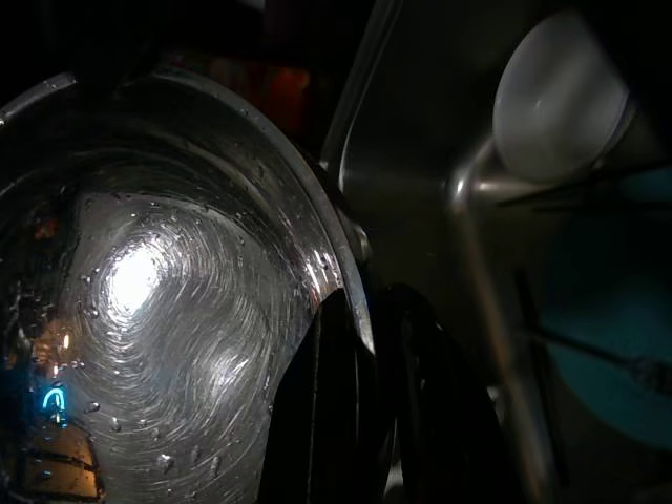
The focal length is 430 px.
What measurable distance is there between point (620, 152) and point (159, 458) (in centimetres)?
43.8

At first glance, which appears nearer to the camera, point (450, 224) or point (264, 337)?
point (264, 337)

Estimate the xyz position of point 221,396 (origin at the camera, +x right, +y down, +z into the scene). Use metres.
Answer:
(-0.036, 0.046, 0.134)

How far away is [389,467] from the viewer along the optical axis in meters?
0.076

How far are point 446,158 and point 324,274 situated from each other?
0.461 m

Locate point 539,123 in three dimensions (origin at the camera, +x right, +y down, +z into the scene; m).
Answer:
(0.215, -0.134, 0.446)

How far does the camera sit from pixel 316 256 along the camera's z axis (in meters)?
0.114

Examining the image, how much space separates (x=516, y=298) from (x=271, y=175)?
455 millimetres

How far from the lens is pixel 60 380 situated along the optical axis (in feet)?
0.486

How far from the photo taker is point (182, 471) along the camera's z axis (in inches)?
5.10

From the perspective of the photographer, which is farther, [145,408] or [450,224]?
[450,224]

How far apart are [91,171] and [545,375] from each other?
458mm

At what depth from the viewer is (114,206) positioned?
0.147 meters

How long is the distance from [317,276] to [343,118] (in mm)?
399

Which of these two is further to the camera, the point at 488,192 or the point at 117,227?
the point at 488,192

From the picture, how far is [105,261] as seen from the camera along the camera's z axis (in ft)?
0.486

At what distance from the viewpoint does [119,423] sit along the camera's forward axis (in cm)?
14.1

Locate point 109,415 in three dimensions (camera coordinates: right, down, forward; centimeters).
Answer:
(-7.7, 5.6, 14.3)

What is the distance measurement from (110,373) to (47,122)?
83 millimetres

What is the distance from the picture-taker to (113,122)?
124mm

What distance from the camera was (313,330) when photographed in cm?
8.7
